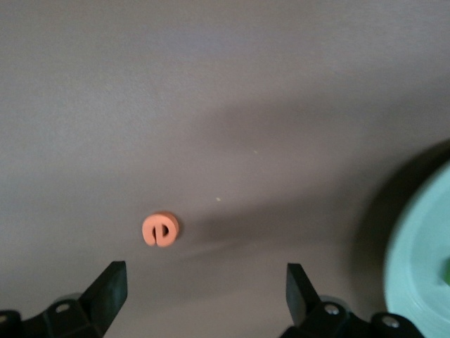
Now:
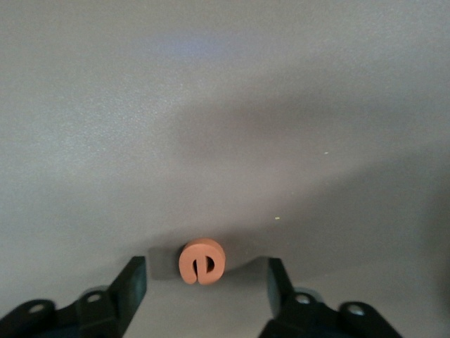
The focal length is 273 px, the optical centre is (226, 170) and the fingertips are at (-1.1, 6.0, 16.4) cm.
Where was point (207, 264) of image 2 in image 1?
[163, 231]
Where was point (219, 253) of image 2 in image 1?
[173, 223]
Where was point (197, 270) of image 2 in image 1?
[156, 235]
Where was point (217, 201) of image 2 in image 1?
[179, 185]
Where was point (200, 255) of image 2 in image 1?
[158, 224]
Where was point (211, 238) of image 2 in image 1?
[168, 211]
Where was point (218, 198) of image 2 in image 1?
[181, 183]
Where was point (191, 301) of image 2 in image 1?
[152, 258]
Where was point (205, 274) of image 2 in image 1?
[162, 238]
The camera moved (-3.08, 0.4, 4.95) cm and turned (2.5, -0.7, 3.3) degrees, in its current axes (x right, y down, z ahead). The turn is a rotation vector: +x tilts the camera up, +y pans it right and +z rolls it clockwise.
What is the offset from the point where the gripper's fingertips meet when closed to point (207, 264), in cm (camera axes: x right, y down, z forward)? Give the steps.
Same point in image 1: (163, 231)
Lens distortion: small
With the camera's turn undone = (163, 231) rotated by (-2.5, 0.7, -3.3) degrees = (170, 247)
Shift in x = 170 - 207 = -37 px
Pixels from centre = 170 - 226 = -56 px
Depth = (focal length * move right - pixels from centre * move ahead) / shift = (273 * (-3.08) - (-56) * 4.95) / (-37) = (-840.84 - (-277.2)) / (-37) = -563.64 / (-37) = 15.2 cm
Right of the camera = (x - centre x) * depth / focal length = (207 - 226) * 15.2 / 273 = -1.1 cm
Down from the camera = (y - centre y) * depth / focal length = (264 - 170) * 15.2 / 273 = 5.2 cm
From the fingertips = (right, down, depth) - fingertips = (-1.1, 5.2, 15.2) - (-1.1, 6.0, 16.4) = (0.0, -0.8, -1.2) cm
Between the fingers? yes
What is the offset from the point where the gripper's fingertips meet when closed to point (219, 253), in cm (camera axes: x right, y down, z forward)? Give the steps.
Same point in image 1: (173, 223)
Lens distortion: small
With the camera's turn undone = (173, 223) rotated by (-2.5, 0.7, -3.3) degrees = (179, 238)
Shift in x = 179 - 219 = -40 px
Pixels from centre = 179 - 226 = -47 px
Depth = (focal length * move right - pixels from centre * move ahead) / shift = (273 * (-3.08) - (-47) * 4.95) / (-40) = (-840.84 - (-232.65)) / (-40) = -608.19 / (-40) = 15.2 cm
Right of the camera = (x - centre x) * depth / focal length = (219 - 226) * 15.2 / 273 = -0.4 cm
Down from the camera = (y - centre y) * depth / focal length = (253 - 170) * 15.2 / 273 = 4.6 cm
From the fingertips = (right, down, depth) - fingertips = (-0.4, 4.6, 15.2) - (-1.1, 6.0, 16.4) = (0.7, -1.4, -1.2) cm
Between the fingers? maybe
